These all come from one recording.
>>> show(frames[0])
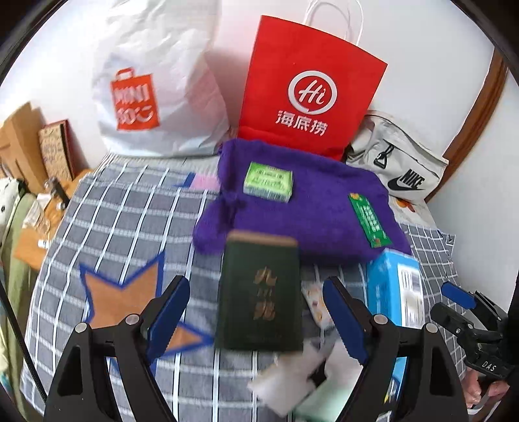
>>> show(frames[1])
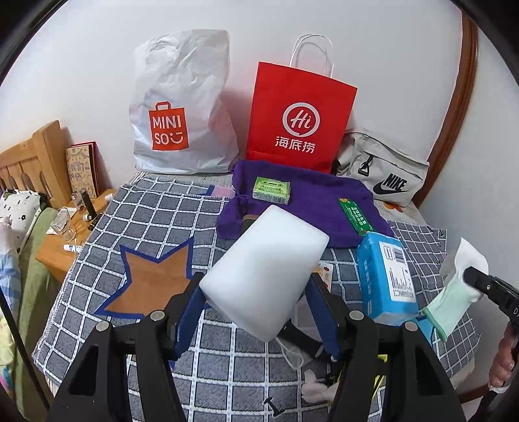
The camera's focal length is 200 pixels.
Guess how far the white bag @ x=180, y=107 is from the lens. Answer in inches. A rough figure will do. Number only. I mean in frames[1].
12

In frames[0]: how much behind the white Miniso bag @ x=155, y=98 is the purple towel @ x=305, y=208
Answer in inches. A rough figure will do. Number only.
5

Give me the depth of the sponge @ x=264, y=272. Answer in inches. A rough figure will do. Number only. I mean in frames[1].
4

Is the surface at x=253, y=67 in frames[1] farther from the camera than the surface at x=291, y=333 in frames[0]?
yes

